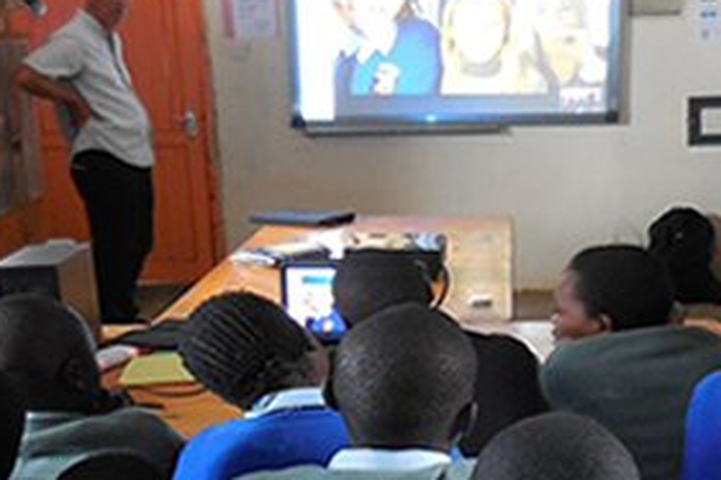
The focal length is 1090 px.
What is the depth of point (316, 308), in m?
2.369
